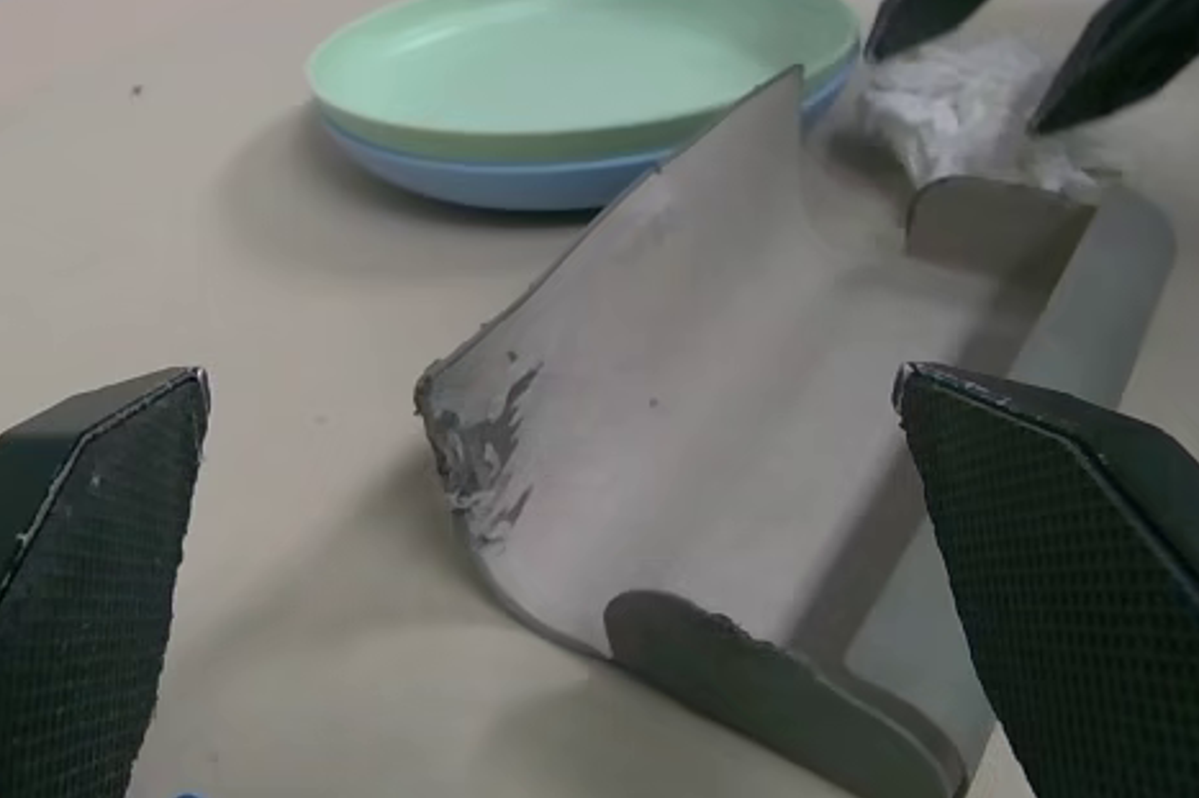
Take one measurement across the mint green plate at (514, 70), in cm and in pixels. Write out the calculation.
True size ≈ 17.8 cm
Opposite edges: (313, 91), (855, 37)
Size in the image = √((855 − 313)² + (91 − 37)²) = 545 px
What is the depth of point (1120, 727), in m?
0.067
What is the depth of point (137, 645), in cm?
8.0
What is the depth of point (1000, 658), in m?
0.084
